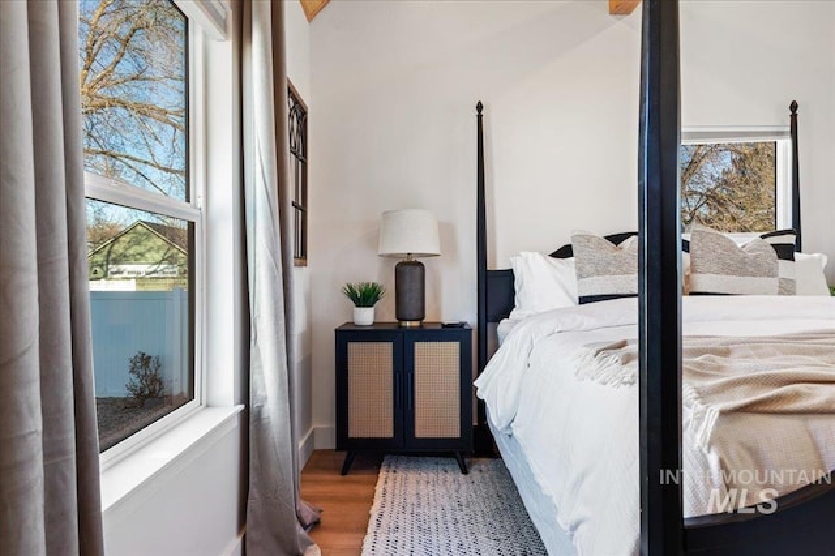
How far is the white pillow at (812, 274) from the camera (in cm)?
255.1
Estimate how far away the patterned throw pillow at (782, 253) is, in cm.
256.6
